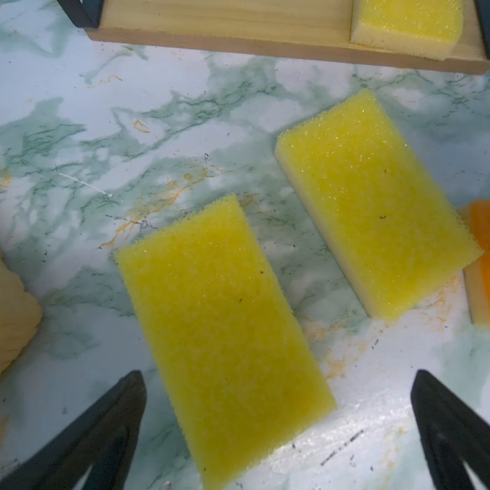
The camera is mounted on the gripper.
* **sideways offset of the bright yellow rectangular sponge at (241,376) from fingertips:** left by 1.6cm
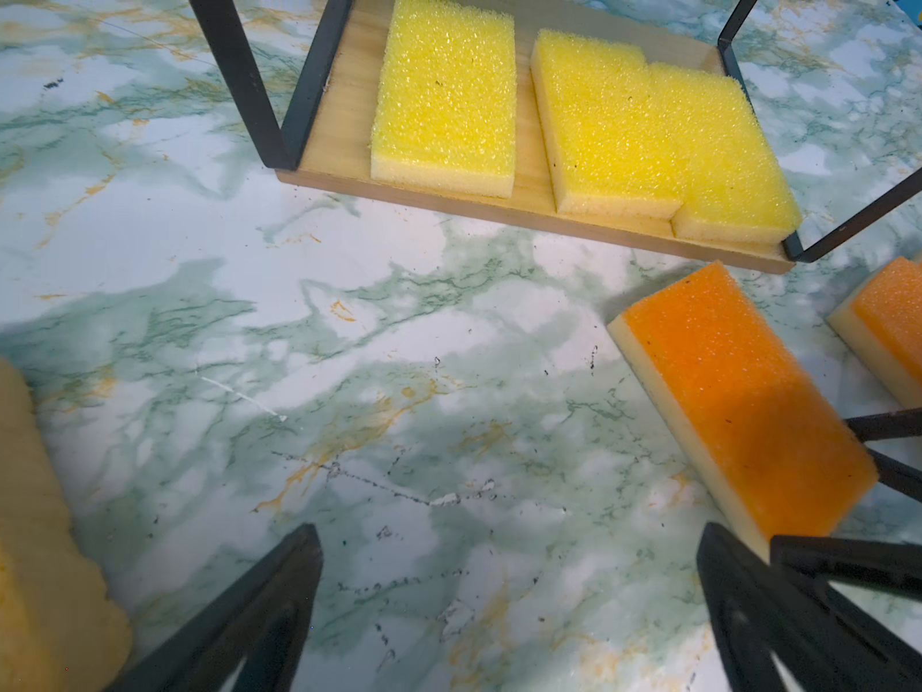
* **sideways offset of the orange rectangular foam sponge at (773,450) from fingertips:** right by 11.4cm
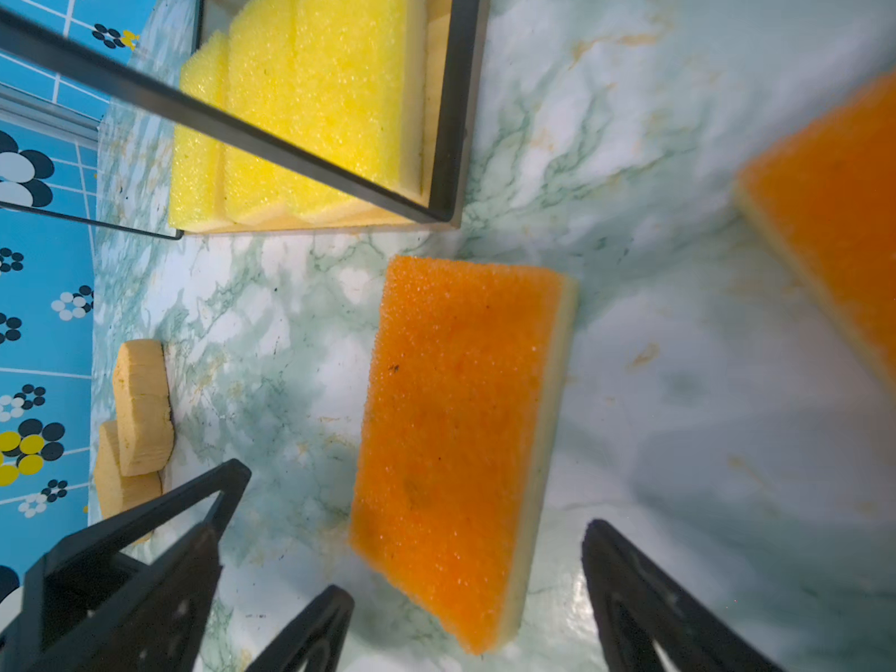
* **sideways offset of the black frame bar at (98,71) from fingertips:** left by 5.2cm
